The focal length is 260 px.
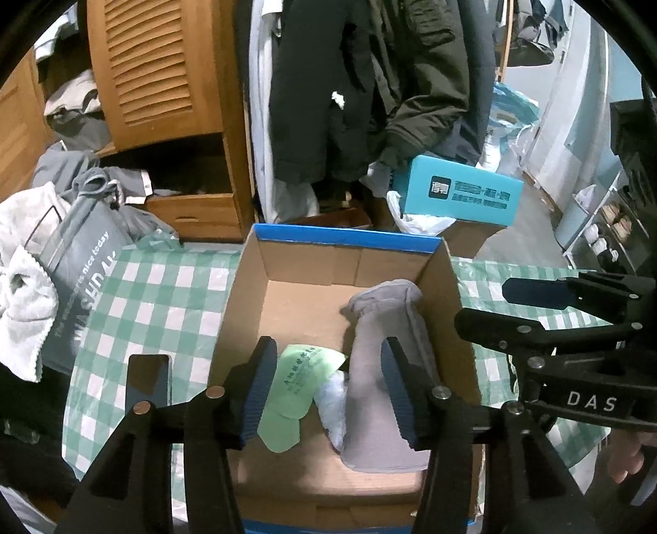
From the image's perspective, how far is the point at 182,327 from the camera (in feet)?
1.063

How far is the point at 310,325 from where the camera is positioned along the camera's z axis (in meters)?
0.333

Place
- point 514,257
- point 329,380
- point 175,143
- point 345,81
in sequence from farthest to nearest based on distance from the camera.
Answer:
point 514,257
point 175,143
point 345,81
point 329,380

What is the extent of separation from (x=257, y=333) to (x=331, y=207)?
63.3cm

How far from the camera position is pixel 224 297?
0.357 m

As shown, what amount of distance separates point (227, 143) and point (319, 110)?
280 mm

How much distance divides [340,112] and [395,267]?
1.231ft

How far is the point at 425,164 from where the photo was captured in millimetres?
493

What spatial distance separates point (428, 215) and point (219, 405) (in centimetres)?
57.8

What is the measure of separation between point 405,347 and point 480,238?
0.588 meters

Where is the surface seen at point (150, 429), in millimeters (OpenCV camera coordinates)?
(-55, 50, 54)

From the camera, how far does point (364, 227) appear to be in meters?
0.743

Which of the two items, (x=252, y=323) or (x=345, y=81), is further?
(x=345, y=81)

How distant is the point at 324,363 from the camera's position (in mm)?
266

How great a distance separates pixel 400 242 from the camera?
29.1 centimetres

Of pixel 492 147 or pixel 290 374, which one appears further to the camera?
pixel 492 147

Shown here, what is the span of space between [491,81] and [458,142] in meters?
0.181

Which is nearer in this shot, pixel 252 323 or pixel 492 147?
pixel 252 323

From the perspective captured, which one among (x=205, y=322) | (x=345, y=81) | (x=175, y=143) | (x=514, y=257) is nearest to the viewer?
(x=205, y=322)

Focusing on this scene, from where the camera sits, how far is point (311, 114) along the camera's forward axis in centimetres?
46.2

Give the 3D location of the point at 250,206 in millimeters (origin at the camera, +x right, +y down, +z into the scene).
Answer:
(-261, -203, 829)

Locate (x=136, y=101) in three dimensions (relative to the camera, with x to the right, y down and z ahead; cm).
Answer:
(-50.4, -44.2, 43.5)

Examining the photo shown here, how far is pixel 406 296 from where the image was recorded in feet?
0.946
